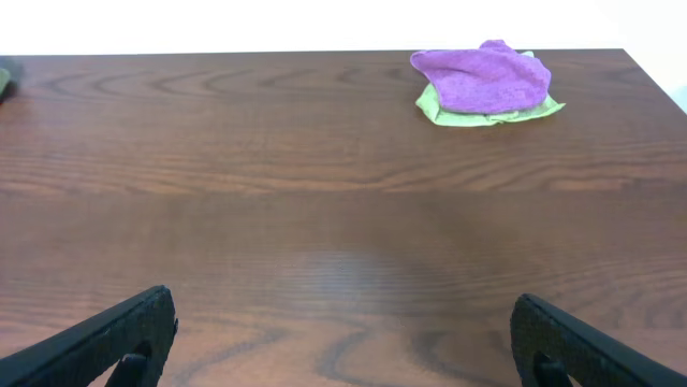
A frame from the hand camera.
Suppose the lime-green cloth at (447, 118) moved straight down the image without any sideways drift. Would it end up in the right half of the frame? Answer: Yes
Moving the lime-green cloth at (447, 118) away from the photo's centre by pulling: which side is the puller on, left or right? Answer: Right
